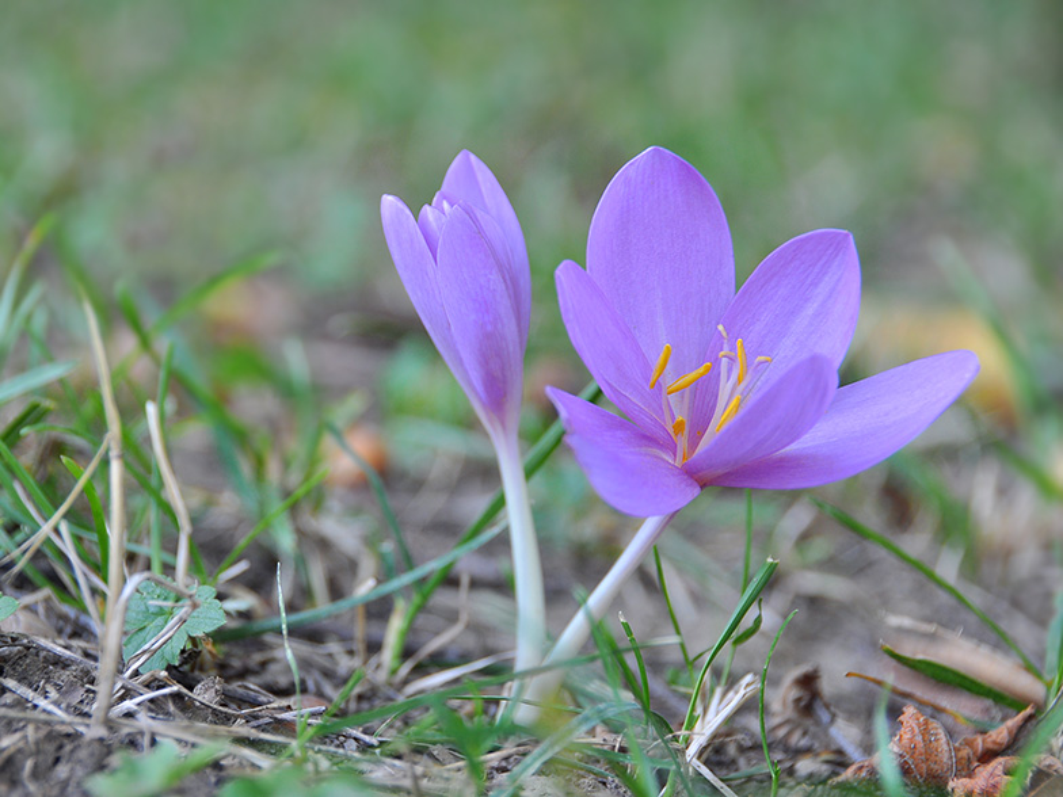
In the real world, how long is the dry stick at (114, 533)? Use millimetres. Tell me briefly. Estimated 66 mm.
Looking at the white flower stem at (522, 559), how wide is it? Use millimetres. Tell me briefly. Best guess: 4 mm.
Tell me the actual length of the white flower stem at (522, 559). Use millimetres. Answer in a sentence. I'd say 44 mm.
Can u tell how long the purple petal at (864, 424) is
Use millimetres. Answer in a sentence. My estimate is 45 mm.
